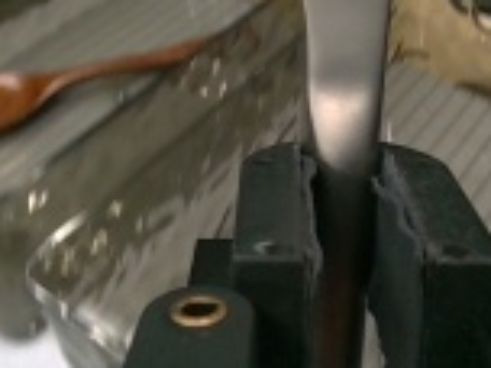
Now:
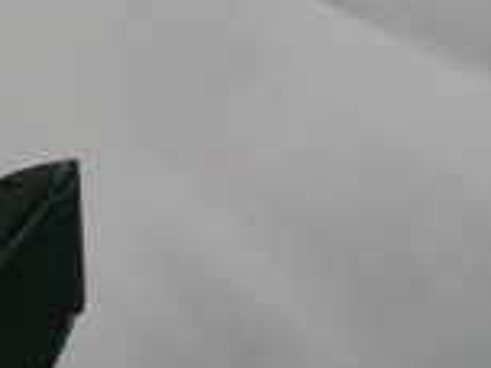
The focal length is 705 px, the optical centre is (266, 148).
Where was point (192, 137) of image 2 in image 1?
out of view
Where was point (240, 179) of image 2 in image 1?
out of view
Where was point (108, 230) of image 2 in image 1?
out of view
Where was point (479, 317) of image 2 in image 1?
out of view
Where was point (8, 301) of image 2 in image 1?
on the gripper
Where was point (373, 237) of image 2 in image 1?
out of view
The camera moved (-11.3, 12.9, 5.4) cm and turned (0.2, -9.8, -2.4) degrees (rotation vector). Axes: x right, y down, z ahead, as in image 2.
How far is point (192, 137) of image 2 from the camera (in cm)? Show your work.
In image 1: out of view, so can't triangulate
Depth by eye: about 19.6 cm
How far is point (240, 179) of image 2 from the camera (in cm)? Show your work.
In image 1: out of view, so can't triangulate
Depth by eye: about 18.3 cm
